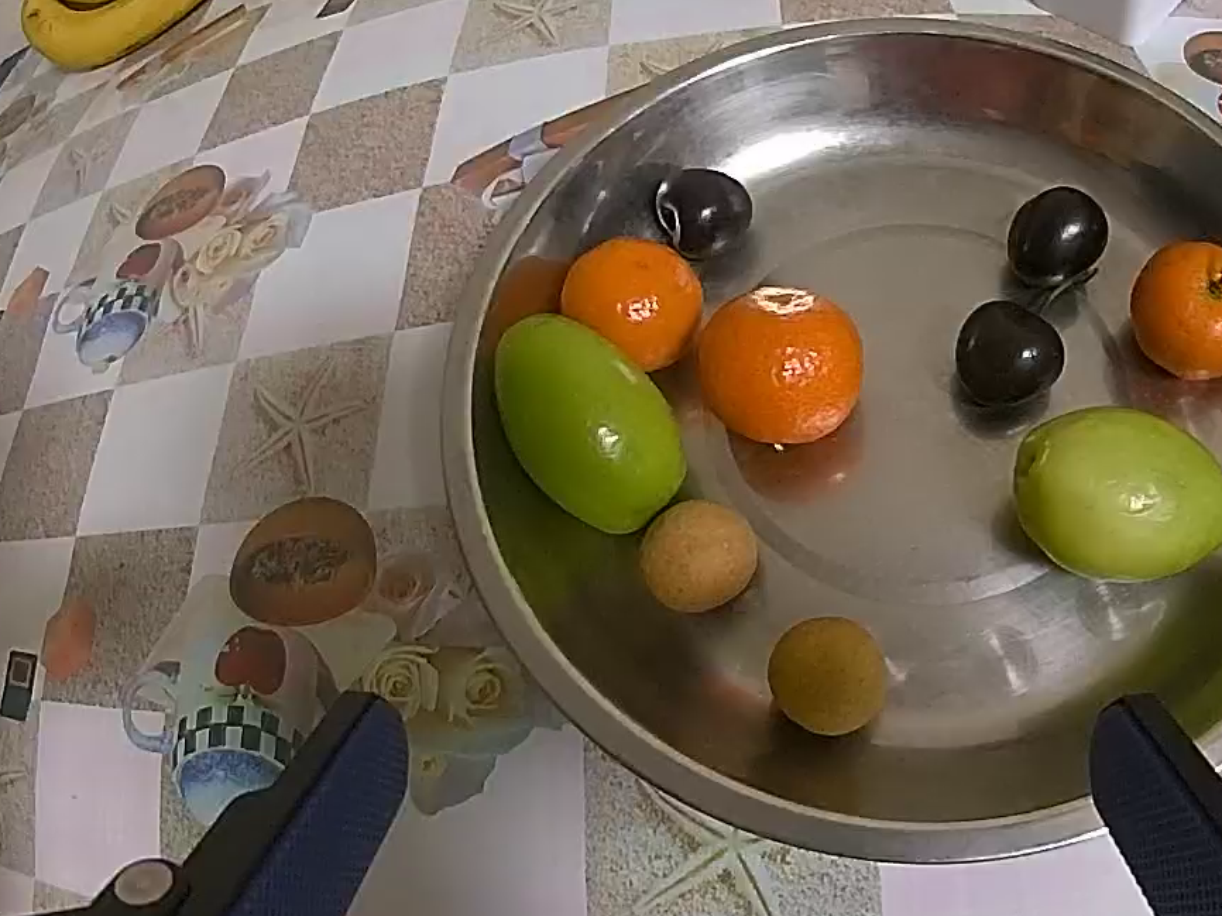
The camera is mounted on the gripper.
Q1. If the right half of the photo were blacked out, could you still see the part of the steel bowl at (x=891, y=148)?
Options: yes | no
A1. no

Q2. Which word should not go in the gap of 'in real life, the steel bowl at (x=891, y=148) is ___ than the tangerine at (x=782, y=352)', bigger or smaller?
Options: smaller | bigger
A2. smaller

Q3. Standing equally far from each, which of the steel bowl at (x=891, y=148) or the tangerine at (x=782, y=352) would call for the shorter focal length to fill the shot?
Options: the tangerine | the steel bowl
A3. the steel bowl

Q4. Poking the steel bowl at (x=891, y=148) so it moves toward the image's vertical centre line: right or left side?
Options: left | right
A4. right

